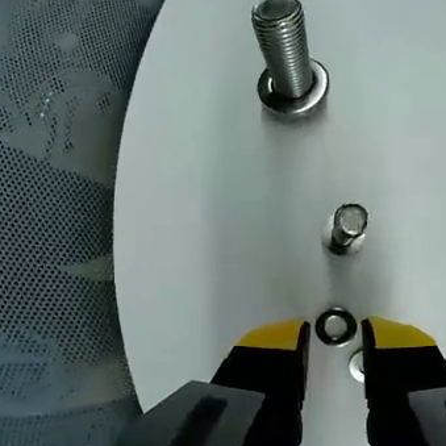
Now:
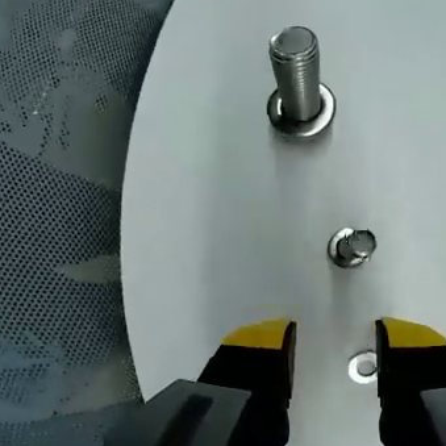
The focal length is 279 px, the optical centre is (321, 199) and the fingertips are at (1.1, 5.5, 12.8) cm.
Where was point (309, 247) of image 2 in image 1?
[303, 234]
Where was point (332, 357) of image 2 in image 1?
[332, 353]
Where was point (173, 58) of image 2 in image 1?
[167, 47]
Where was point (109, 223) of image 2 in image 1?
[104, 218]
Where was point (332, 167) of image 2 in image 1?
[325, 146]
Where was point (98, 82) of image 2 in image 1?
[100, 83]
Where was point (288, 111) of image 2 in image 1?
[278, 86]
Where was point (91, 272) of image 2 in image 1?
[88, 269]
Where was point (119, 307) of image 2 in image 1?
[112, 304]
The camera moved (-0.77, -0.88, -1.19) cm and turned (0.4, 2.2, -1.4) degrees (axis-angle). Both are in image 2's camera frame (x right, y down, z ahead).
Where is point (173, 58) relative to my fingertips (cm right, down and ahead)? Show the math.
Same point in image 1: (167, 47)
Lens distortion: too large to triangulate
Depth ~ 17.8 cm
Right of the camera ~ -11.8 cm
Down from the camera ~ -11.2 cm
From the fingertips = (right, down, depth) - fingertips = (-11.8, -11.2, 17.8) - (1.1, 5.5, 12.8) = (-12.9, -16.7, 5.0) cm
Is that point where the fingertips would close? no
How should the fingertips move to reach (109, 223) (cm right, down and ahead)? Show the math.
Same point in image 1: (104, 218)
Lens distortion: too large to triangulate
Depth ~ 16.0 cm
Right of the camera ~ -15.5 cm
Down from the camera ~ 1.7 cm
From the fingertips = (right, down, depth) - fingertips = (-15.5, 1.7, 16.0) - (1.1, 5.5, 12.8) = (-16.6, -3.8, 3.2) cm
Is that point where the fingertips would close? no
